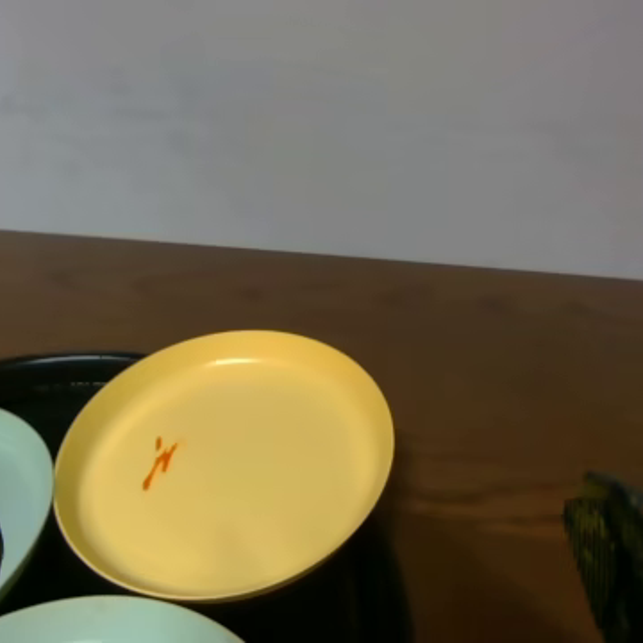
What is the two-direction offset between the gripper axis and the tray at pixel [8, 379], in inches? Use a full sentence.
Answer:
The in-plane displacement from the gripper axis to the tray at pixel [8, 379] amounts to 7.1 in left and 5.1 in down.
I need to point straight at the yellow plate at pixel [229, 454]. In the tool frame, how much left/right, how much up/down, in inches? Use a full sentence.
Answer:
In the gripper's frame, pointing the fingers straight at the yellow plate at pixel [229, 454] calls for a shift of 0.9 in left and 5.4 in down.
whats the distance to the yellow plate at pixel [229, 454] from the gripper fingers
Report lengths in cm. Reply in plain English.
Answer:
Straight-line range from the fingertips to the yellow plate at pixel [229, 454]: 24.3 cm.
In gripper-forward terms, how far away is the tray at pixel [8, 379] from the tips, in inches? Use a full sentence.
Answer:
For the fingertips to be even with the tray at pixel [8, 379], the arm must advance 10.6 in.
